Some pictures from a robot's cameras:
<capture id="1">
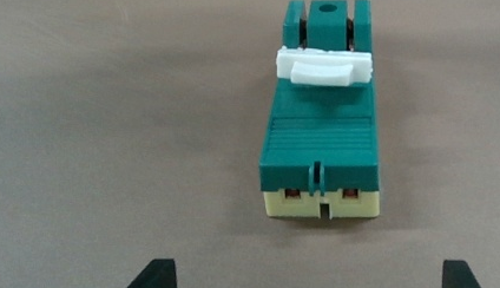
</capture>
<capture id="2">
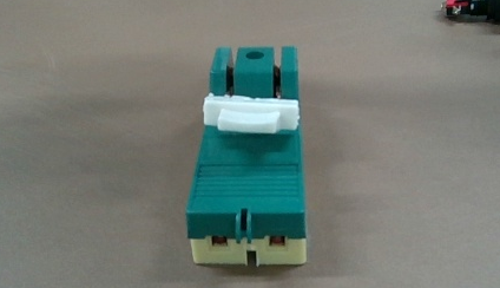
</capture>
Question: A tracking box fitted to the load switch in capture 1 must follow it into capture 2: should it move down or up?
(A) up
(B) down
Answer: B

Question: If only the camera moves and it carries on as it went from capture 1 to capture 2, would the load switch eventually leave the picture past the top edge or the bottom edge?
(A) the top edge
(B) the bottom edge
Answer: B

